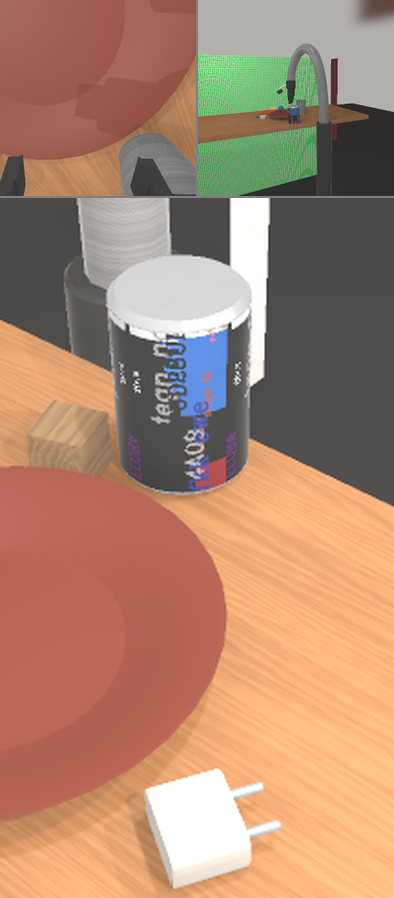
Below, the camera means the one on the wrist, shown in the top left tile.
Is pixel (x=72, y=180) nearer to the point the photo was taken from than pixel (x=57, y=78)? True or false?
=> false
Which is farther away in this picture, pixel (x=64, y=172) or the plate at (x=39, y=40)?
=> Pixel (x=64, y=172) is more distant.
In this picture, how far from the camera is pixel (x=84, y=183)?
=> The camera is 23.2cm from pixel (x=84, y=183).
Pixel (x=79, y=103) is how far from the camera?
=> Somewhere near 18.3cm.
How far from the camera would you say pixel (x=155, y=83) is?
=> It's roughly 17.1cm from the lens.
